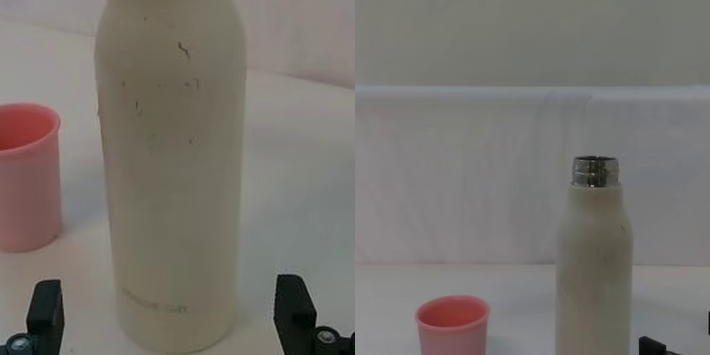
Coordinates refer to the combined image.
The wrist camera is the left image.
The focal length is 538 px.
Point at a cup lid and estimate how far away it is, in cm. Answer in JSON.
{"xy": [11, 174], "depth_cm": 32.4}
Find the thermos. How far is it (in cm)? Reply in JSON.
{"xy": [170, 181], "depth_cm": 23.2}
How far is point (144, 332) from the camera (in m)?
0.280
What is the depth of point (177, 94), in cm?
21.1
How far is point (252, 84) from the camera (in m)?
0.588
